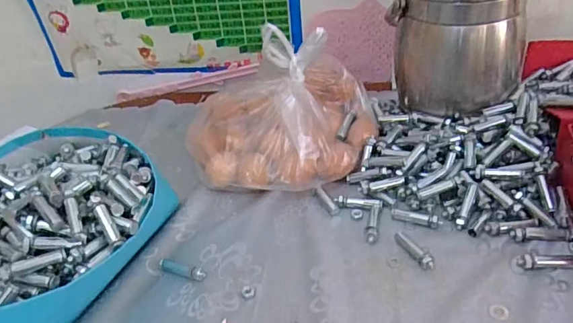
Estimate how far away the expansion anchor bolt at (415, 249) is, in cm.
47.7
